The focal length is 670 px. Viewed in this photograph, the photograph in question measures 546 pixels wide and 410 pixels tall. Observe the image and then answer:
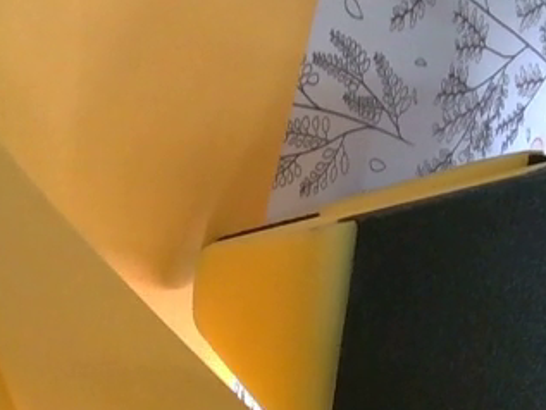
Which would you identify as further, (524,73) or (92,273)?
(524,73)

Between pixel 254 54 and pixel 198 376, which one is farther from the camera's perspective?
pixel 254 54

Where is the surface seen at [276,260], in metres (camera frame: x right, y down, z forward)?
(0.000, 0.008, 0.098)

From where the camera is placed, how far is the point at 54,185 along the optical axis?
103 millimetres

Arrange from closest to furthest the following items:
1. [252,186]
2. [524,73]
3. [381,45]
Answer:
[252,186] → [381,45] → [524,73]

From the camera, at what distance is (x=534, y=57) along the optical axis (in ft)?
0.682

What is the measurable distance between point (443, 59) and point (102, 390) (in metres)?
0.120

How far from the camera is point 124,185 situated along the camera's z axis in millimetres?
112

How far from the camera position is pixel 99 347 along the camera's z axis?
94 mm

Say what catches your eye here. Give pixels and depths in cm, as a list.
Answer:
- paper (61,62): 10.1 cm

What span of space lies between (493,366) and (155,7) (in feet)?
0.246

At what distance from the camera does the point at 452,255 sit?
88 mm

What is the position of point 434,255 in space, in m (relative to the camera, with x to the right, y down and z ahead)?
(0.021, 0.007, 0.088)

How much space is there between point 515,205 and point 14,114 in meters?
0.070

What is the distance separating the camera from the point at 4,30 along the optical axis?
0.094 m

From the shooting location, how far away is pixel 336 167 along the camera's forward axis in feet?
0.495

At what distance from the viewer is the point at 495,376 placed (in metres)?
0.086

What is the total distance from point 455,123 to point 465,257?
4.00 inches
